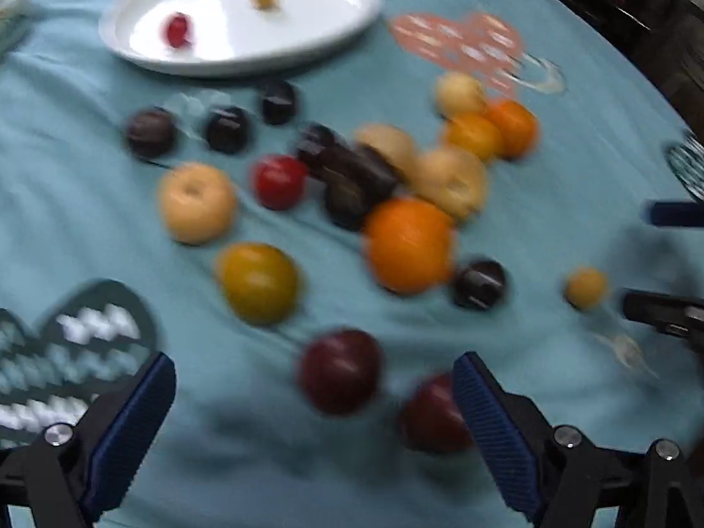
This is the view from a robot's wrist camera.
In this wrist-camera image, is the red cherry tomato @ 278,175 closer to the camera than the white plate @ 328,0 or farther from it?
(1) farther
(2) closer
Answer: 2
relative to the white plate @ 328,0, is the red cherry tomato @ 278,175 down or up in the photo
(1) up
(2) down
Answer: 2
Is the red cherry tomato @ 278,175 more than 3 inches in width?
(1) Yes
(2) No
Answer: 2
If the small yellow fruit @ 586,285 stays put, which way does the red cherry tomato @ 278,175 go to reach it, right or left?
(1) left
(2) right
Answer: 2
